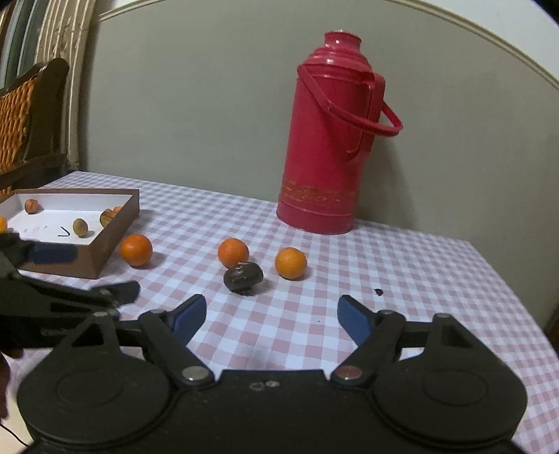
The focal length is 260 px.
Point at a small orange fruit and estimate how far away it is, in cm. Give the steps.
Position in the image: (231, 251)
Endpoints: (218, 258), (246, 246)
Size in pixels = sqrt((246 - 218)**2 + (258 - 246)**2) = 30 px
Actual size ~ 3.8 cm
Distance from the camera = focal length * actual size / size in pixels = 260 * 3.8 / 30 = 32.9 cm
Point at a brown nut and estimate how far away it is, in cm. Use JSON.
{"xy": [80, 227], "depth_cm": 30.9}
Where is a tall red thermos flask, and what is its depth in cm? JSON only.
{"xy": [317, 131], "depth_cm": 38.2}
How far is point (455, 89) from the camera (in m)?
0.402
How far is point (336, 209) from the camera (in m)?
0.429
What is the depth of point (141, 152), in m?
0.626
